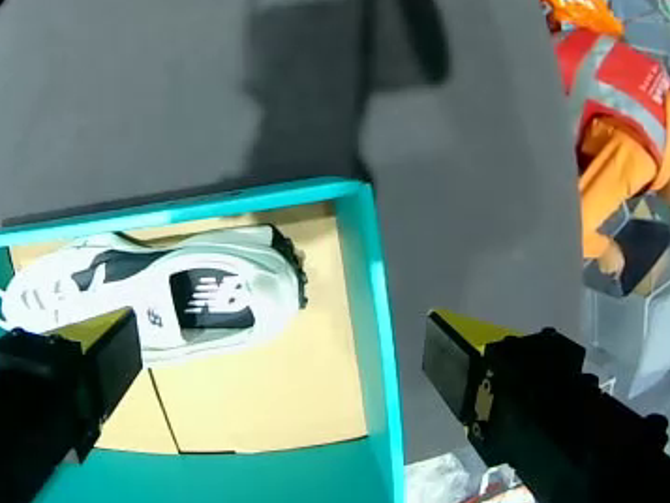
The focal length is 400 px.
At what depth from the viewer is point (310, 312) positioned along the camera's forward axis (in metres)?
0.378

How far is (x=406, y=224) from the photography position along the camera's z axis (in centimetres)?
37.8

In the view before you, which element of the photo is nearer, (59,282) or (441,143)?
(59,282)

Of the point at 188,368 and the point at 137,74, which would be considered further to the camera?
the point at 188,368

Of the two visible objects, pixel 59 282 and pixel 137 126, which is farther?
pixel 137 126

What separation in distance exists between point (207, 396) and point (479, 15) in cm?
49.0

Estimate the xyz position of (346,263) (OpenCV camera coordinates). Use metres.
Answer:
(0.010, 0.011, 0.349)

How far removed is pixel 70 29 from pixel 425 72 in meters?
0.373

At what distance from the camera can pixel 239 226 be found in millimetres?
352

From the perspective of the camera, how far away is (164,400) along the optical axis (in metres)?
0.381

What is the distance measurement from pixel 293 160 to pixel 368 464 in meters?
0.315

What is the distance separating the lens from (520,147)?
379 millimetres

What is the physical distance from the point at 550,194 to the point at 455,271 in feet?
0.463

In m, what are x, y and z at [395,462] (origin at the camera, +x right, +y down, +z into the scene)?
(0.048, 0.164, 0.272)

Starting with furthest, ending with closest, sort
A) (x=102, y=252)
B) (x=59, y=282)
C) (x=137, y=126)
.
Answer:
(x=137, y=126)
(x=102, y=252)
(x=59, y=282)

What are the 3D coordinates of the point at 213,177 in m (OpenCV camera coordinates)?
(-0.111, -0.066, 0.347)

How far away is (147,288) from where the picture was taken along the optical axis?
0.260 meters

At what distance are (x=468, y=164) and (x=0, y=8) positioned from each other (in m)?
0.564

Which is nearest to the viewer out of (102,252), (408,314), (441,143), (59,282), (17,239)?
(17,239)

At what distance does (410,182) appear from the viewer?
37.1 centimetres

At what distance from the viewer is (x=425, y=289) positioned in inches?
15.52

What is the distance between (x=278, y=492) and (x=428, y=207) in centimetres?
31.9

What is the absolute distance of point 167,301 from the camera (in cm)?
26.2
